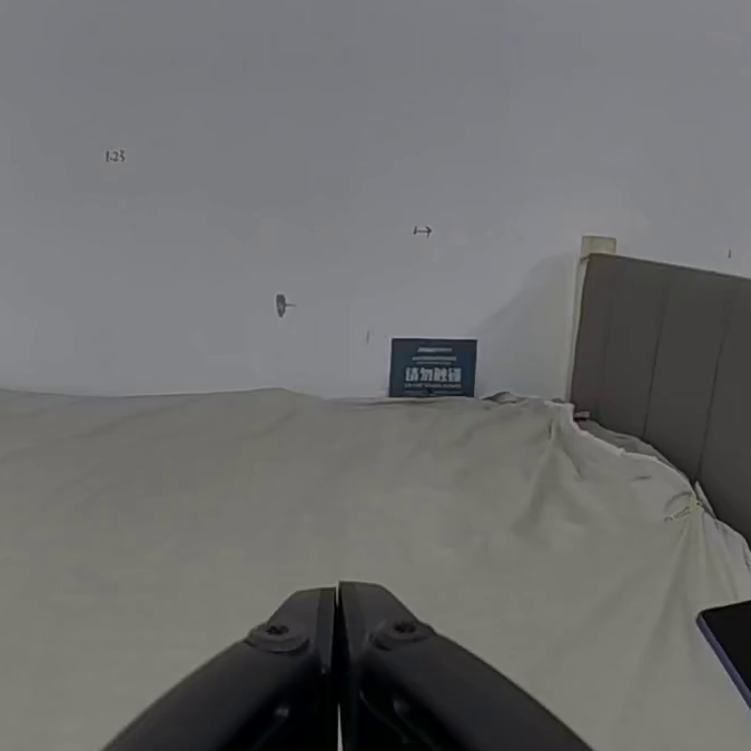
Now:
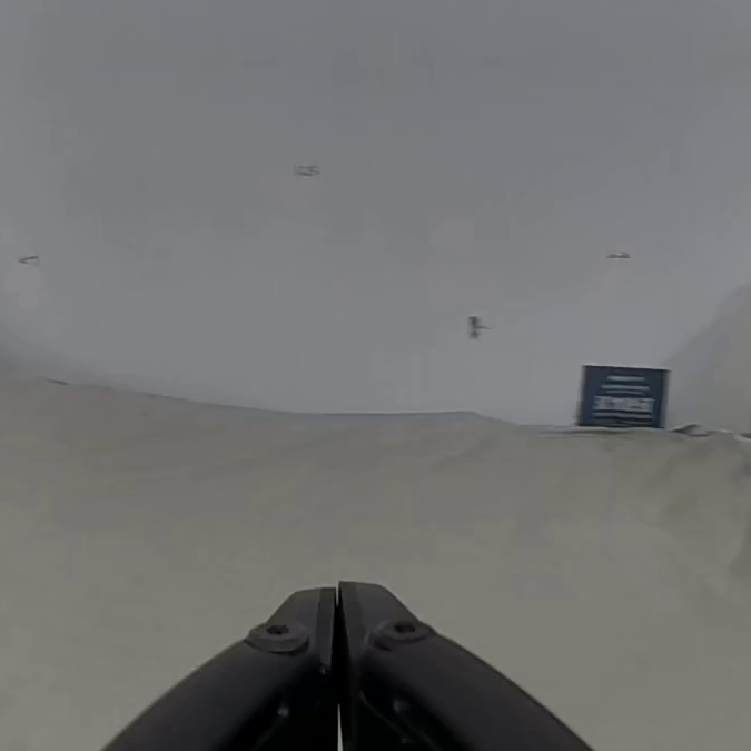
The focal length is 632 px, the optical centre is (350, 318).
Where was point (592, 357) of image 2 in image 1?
[399, 331]
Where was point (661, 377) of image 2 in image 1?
[469, 347]
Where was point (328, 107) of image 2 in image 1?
[135, 93]
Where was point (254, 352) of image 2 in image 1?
[69, 338]
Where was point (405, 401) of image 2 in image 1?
[217, 380]
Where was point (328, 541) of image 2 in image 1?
[118, 514]
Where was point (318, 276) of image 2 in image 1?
[127, 260]
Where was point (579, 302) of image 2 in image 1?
[383, 277]
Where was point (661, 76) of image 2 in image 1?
[466, 55]
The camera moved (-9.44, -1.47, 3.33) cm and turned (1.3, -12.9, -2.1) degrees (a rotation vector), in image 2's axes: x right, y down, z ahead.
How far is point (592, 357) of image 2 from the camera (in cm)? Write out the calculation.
In image 1: (399, 331)
Lens distortion: too large to triangulate
Depth ≈ 117.4 cm
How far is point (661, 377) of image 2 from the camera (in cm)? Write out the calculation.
In image 1: (469, 347)
Lens distortion: too large to triangulate
Depth ≈ 115.8 cm
